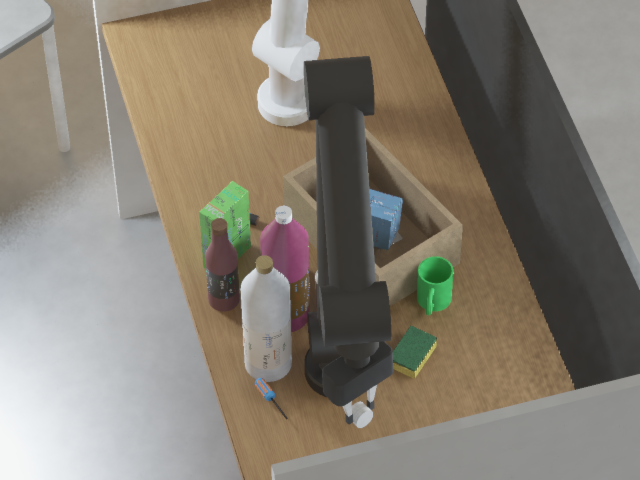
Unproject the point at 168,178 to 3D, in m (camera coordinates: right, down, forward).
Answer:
(-0.300, -0.122, 4.573)

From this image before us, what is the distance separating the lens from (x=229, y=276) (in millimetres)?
4293

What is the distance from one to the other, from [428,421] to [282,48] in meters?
0.809

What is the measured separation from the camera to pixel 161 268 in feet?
17.280

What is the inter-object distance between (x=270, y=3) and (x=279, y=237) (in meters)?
0.872

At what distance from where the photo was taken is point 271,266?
4.054m

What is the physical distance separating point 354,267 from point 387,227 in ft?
2.663

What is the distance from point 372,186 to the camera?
4.554 meters

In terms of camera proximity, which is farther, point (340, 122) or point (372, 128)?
point (372, 128)

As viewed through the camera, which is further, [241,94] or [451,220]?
[241,94]

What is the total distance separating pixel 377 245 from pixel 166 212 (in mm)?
427

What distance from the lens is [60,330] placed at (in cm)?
516.3

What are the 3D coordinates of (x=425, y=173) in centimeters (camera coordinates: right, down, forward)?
(20.9, -13.2, 457.8)

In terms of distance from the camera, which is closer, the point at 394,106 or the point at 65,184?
the point at 394,106

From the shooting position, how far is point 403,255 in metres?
4.303

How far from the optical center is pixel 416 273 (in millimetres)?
4358

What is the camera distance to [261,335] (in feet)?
13.645
